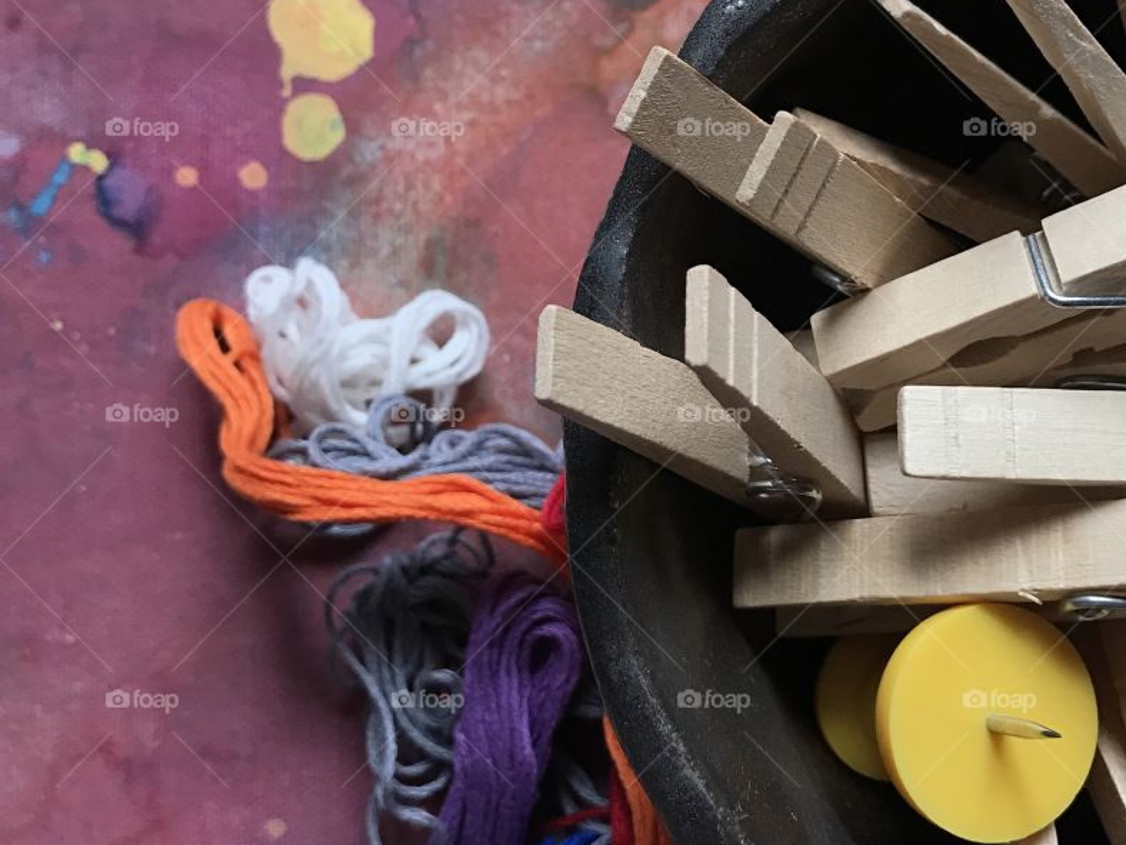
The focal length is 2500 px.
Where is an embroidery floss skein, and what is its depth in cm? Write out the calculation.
Location: (312, 486)
Edge pixels: (176, 343), (556, 564)
Span in pixels = sqrt((556 - 176)**2 + (564 - 343)**2) = 440 px
Physical span ~ 5.4 cm
Depth = focal length * physical span / span in pixels = 2500 * 5.4 / 440 = 30.7 cm
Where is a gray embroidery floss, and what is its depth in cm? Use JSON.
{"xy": [409, 682], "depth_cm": 31.1}
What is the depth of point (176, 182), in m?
0.325
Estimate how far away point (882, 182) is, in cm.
26.6
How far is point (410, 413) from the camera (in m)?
0.319
